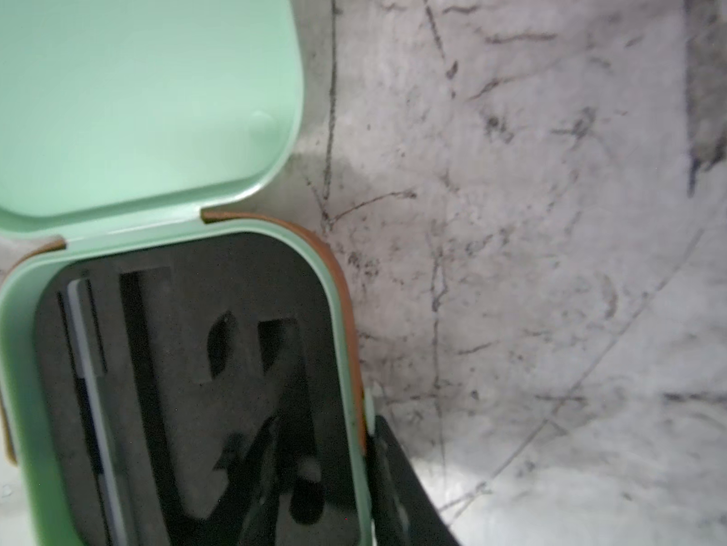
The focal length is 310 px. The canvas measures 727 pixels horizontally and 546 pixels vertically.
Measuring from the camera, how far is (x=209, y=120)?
0.077 metres

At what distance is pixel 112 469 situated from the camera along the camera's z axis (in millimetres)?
86

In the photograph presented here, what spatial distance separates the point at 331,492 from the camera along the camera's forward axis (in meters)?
0.085

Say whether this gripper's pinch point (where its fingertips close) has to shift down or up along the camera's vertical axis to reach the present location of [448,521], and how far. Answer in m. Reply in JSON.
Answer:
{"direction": "down", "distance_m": 0.025}

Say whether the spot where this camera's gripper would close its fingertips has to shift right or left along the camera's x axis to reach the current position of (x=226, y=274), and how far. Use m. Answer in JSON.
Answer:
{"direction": "left", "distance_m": 0.026}

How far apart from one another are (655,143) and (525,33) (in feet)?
0.141

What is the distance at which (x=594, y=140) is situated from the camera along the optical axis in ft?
0.291

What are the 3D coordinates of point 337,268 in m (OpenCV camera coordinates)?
(-0.008, -0.001, 0.086)

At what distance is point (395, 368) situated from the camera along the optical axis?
9.7 centimetres

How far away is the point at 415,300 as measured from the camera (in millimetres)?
95

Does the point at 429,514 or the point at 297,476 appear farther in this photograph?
the point at 297,476

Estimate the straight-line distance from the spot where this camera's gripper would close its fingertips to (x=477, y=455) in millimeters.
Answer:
46

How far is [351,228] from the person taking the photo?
0.092 m

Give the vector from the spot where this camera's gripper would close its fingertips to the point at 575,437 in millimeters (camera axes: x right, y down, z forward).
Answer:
(72, -4, 3)

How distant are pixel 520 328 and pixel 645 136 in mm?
56

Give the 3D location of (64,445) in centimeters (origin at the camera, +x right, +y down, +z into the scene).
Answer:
(-9.2, 5.0, 8.5)

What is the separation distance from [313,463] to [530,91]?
11.3 centimetres

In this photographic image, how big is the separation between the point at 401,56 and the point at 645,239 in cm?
8.1

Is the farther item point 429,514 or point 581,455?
point 581,455

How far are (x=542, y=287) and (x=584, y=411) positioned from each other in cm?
3.6

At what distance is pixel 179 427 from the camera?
0.088m

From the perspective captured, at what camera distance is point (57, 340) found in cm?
8.1

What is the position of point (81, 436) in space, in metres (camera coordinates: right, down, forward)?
(-0.086, 0.046, 0.084)

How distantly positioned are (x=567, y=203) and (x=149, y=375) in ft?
0.420
